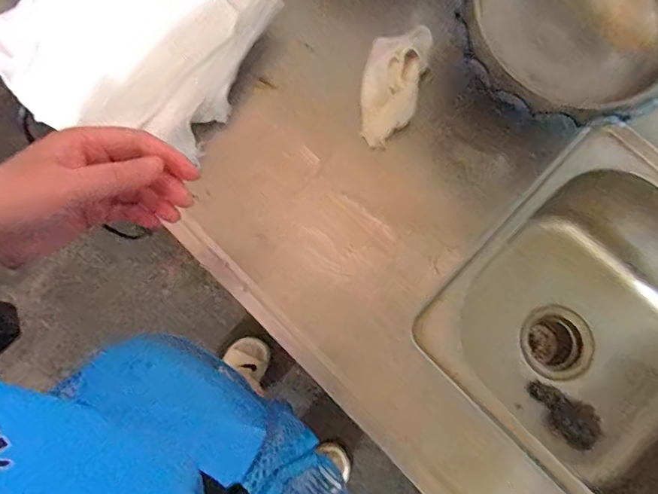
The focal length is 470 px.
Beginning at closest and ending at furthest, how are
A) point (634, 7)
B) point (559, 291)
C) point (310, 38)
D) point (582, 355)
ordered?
1. point (634, 7)
2. point (310, 38)
3. point (582, 355)
4. point (559, 291)

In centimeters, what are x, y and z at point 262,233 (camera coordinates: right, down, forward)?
(-7.2, -1.4, 51.2)

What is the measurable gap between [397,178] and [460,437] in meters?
0.29

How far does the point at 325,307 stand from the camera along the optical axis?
1.687 ft

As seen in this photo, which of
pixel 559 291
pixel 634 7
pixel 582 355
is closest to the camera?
pixel 634 7

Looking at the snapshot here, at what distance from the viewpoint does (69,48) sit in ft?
1.75

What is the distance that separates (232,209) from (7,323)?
0.832ft

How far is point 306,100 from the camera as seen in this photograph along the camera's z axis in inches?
22.14

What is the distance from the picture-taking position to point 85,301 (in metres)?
1.23

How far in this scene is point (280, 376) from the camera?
120.9 cm

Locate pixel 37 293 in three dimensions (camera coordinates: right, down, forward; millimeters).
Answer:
(-743, 118, 1200)

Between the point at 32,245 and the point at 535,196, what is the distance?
0.50 m

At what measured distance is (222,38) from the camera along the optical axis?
1.646 ft

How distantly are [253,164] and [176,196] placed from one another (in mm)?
215

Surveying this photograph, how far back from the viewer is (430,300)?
0.51m

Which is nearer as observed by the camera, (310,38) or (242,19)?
(242,19)

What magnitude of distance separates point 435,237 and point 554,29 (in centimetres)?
24.1

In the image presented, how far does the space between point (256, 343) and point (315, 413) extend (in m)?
0.23

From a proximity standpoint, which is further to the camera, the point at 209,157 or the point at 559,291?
the point at 559,291

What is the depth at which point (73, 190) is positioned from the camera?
298mm

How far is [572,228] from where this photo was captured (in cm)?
74.8

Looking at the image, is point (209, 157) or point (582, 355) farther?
point (582, 355)

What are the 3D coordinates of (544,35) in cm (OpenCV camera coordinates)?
(21.9, -21.5, 47.7)
